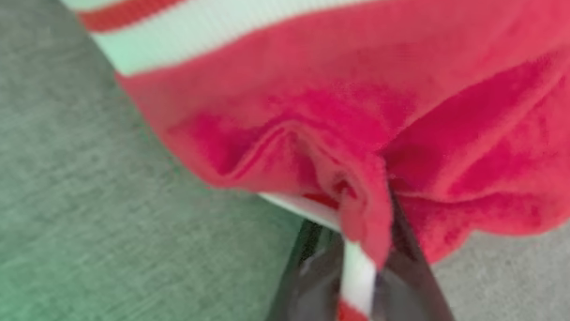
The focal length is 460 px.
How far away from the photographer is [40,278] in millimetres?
89

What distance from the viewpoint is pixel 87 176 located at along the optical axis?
0.088m

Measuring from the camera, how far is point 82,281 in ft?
0.302

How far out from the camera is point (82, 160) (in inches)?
3.43

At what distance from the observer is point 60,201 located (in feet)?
0.287

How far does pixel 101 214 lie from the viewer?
0.298ft

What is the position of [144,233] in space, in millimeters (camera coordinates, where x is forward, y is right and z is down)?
(94, -26, 13)

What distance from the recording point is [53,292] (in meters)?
0.091

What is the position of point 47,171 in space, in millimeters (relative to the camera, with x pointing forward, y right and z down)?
(86, -40, 1)

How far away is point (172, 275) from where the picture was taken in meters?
0.098

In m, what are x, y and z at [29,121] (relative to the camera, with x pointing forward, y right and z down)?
(0.083, -0.042, -0.007)

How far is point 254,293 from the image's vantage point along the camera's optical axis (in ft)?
0.339
